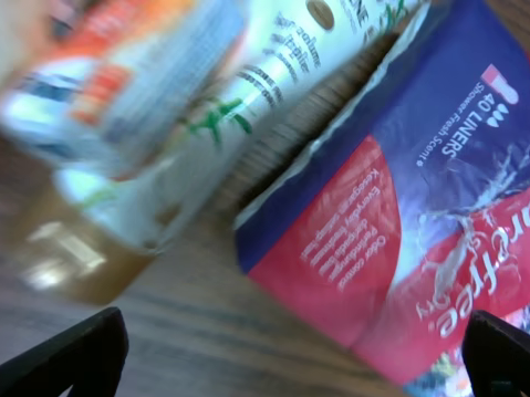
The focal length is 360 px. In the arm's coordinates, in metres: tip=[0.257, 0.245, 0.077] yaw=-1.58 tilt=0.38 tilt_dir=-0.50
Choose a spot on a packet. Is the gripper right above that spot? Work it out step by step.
Packet: pixel (457, 206)
Going straight down, the gripper lands at: (279, 295)
Error right in the picture ≈ 0.060 m
Error up in the picture ≈ 0.030 m
Picture right, in the arm's axes = (cos(yaw), sin(yaw)) = (cos(-1.58), sin(-1.58)) = (-0.009, -1.000)
Picture up, in the arm's axes = (-sin(yaw), cos(yaw)) = (1.000, -0.009)
Move = error right × picture right + error up × picture up = 0.060 × (-0.009, -1.000) + 0.030 × (1.000, -0.009) = (0.029, -0.060) m
Target = tip + move = (0.257, 0.245) + (0.029, -0.060) = (0.286, 0.185) m
Distance to move = √(0.029² + (-0.060)²) = 0.067 m
Lined up (within 0.02 m)? 0.067 ≥ 0.02, so no
